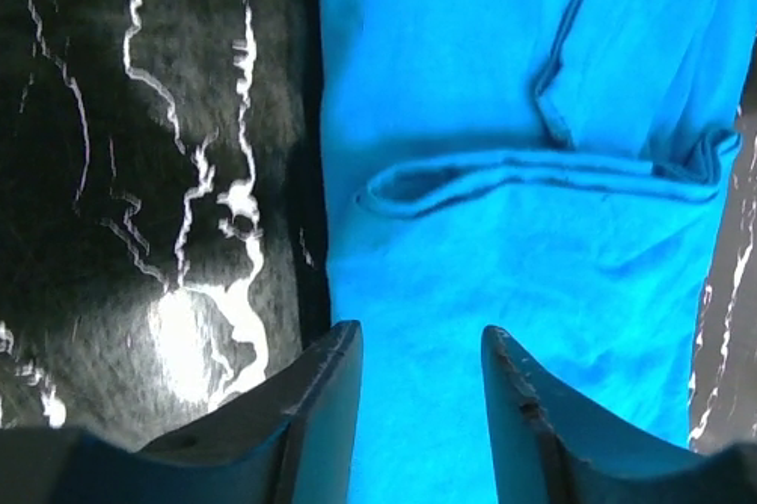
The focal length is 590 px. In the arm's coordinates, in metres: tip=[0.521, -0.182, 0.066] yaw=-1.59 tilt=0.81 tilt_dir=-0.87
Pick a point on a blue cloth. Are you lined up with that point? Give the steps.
Blue cloth: pixel (536, 50)
Spot straight below the gripper: (357, 295)
Offset right in the image ≈ 0.072 m
Offset up in the image ≈ 0.067 m
Image right, in the arm's axes = (cos(yaw), sin(yaw)) = (cos(-1.59), sin(-1.59)) = (-0.019, -1.000)
Image up, in the arm's axes = (-sin(yaw), cos(yaw)) = (1.000, -0.019)
Move = offset right × image right + offset up × image up = 0.072 × (-0.019, -1.000) + 0.067 × (1.000, -0.019) = (0.066, -0.073) m
Goal = tip + move = (0.521, -0.182) + (0.066, -0.073) = (0.587, -0.255) m
Distance to move = √(0.066² + (-0.073)²) = 0.098 m
Lined up (within 0.02 m)? 0.098 ≥ 0.02, so no
